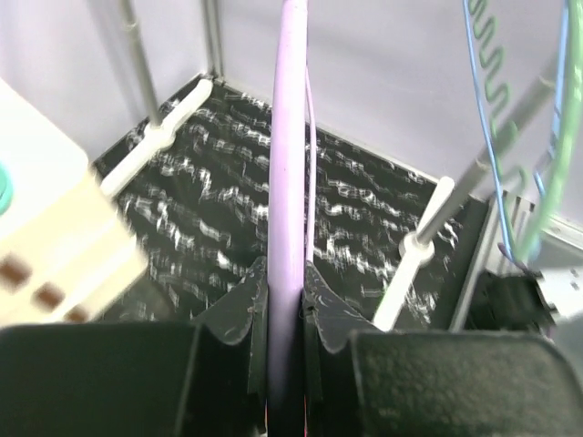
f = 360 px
Q: Distance from camera to the spot at pixel (106, 270) minus distance to the spot at pixel (506, 128): what is it?
[A] 242 millimeters
[B] 120 millimeters
A: B
Q: distance camera the spot at pixel (456, 323)
[A] 598 millimeters
[B] 2325 millimeters
[C] 940 millimeters
[D] 1479 millimeters
A: A
Q: Distance of the spot at pixel (263, 192) from the lens?
[A] 203 millimeters
[B] 711 millimeters
[C] 380 millimeters
A: B
Q: From the camera's viewpoint, is the spot at pixel (168, 198) closer in than the spot at pixel (234, 66)?
[A] Yes
[B] No
A: A
Q: How far are the spot at pixel (263, 192) and the spot at pixel (106, 270) from each other?
[A] 582 millimeters
[B] 1956 millimeters
[C] 1067 millimeters
[D] 318 millimeters
A: D
